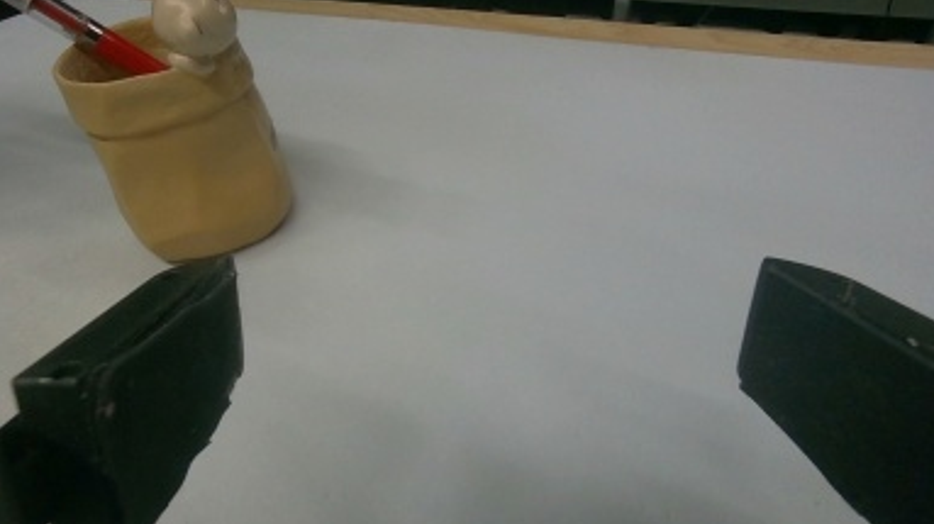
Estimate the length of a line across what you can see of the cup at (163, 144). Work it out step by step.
Real span ≈ 6.2 cm
Opposite edges: (104, 168), (263, 106)
Apparent span = √((263 - 104)² + (168 - 106)²) = 171 px
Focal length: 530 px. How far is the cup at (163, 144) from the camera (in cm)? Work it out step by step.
Depth = focal length · real span / apparent span = 530 · 6.2 / 171 = 19.2 cm
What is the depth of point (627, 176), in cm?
24.4
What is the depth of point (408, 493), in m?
0.14
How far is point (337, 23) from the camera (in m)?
0.44
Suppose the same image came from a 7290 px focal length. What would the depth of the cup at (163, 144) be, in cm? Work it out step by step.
Depth = focal length · real span / apparent span = 7290 · 6.2 / 171 = 264.3 cm
